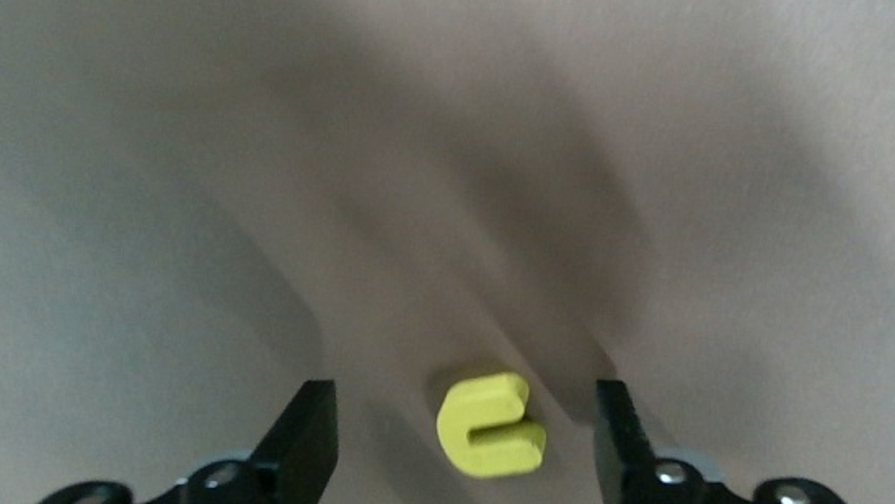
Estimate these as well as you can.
The estimated depth of the yellow arch letter @ (491,428) from the camera is 161 millimetres.
Side to side, the width of the yellow arch letter @ (491,428) is about 24 millimetres.
